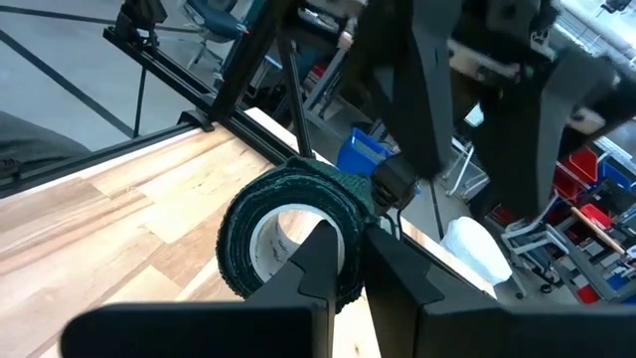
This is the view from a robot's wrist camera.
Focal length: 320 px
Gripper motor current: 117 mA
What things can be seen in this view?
Gripper fingers, a dark green roll, a wooden tabletop, a black metal frame, chairs, and blue and red bins
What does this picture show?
A black robot gripper is at a dark green roll of tape or wrap above a wooden tabletop, with a cluttered room in the background.
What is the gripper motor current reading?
117 mA
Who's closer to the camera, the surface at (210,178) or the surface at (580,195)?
surface at (210,178)
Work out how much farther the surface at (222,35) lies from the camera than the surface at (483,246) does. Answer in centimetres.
83
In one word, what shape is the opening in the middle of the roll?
Round
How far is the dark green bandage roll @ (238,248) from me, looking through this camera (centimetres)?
10
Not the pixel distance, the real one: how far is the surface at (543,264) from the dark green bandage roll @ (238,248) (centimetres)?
381
